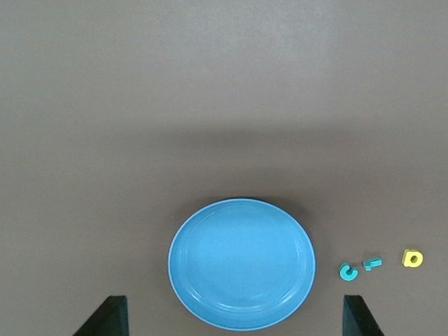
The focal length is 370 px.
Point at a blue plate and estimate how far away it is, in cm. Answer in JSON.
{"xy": [242, 259], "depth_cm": 51.3}
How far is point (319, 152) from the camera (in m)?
0.480
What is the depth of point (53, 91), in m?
0.459
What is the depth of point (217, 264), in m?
0.514
